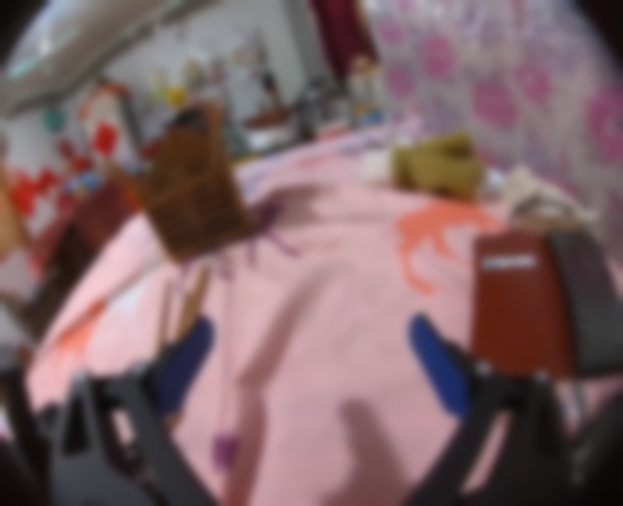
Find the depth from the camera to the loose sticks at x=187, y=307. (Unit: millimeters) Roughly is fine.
248 mm.
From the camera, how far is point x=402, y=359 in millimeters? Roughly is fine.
145 mm.
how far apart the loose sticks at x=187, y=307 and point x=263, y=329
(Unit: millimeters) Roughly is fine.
117 mm.
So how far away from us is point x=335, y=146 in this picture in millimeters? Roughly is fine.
645 mm.
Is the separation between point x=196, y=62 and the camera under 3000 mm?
Yep.
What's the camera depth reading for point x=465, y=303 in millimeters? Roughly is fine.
162 mm.
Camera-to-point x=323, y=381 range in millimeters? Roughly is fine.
147 mm.
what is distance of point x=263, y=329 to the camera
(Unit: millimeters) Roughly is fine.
195 mm.
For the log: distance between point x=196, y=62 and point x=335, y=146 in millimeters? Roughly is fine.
2319 mm.
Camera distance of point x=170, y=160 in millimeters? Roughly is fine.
309 mm.
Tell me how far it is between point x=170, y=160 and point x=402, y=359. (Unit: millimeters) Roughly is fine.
391 mm.
